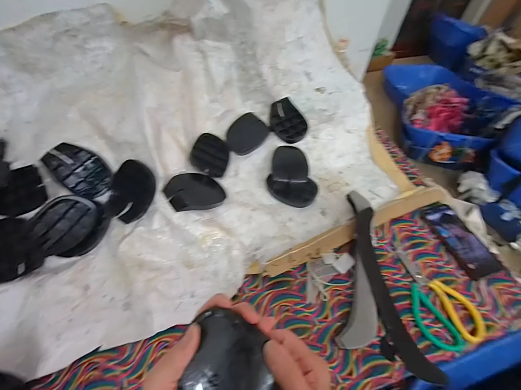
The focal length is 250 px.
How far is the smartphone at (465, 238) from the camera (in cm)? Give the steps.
Opposite edges: (426, 206), (490, 275)
Actual size across the line of sight: about 19.5 cm
Size in the image = sqrt((490 - 426)^2 + (275 - 206)^2) = 94 px
Distance from the camera = focal length * actual size / size in the image = 250 * 19.5 / 94 = 51.9 cm
